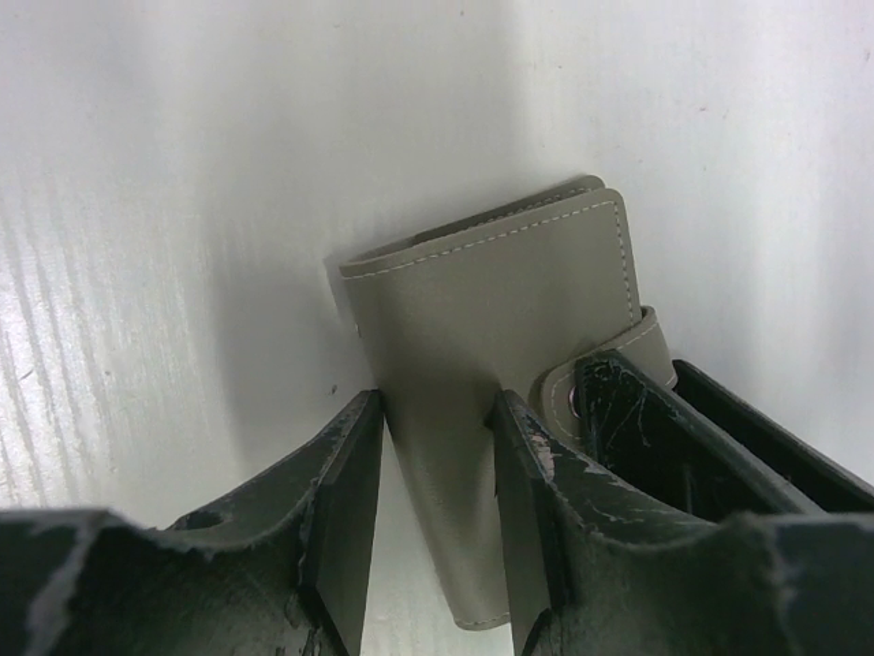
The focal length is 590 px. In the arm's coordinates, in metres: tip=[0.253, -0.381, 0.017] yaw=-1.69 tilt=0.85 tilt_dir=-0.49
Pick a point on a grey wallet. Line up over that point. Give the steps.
Grey wallet: pixel (489, 299)
Where the gripper would land: (437, 403)
Offset right in the image ≈ 0.013 m
Offset up in the image ≈ 0.026 m
Image right, in the arm's axes = (cos(yaw), sin(yaw)) = (cos(-1.69), sin(-1.69)) = (-0.119, -0.993)
Image up, in the arm's axes = (-sin(yaw), cos(yaw)) = (0.993, -0.119)
Move = offset right · image right + offset up · image up = 0.013 · (-0.119, -0.993) + 0.026 · (0.993, -0.119) = (0.024, -0.016) m
New position = tip + move = (0.253, -0.381) + (0.024, -0.016) = (0.277, -0.397) m
Length of the move = √(0.024² + (-0.016)²) = 0.029 m
Lined up to begin with (within 0.02 m)? 0.029 ≥ 0.02, so no
